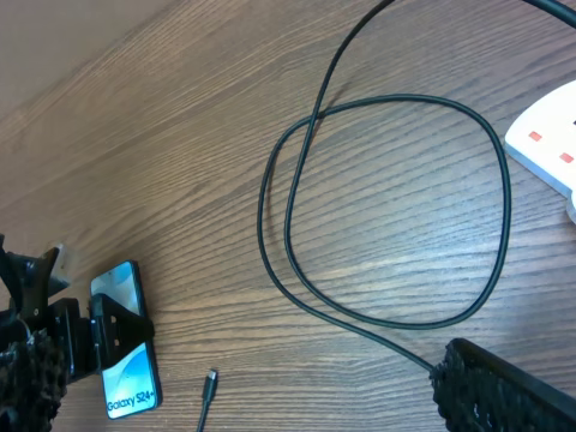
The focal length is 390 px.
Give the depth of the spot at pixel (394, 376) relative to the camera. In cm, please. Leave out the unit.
29.7
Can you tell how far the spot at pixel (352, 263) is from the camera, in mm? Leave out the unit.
325
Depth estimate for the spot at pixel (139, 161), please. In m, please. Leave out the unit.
0.458
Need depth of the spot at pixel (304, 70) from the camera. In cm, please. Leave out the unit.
38.0
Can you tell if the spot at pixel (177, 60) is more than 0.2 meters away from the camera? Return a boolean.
true
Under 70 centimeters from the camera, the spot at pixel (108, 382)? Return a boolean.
true
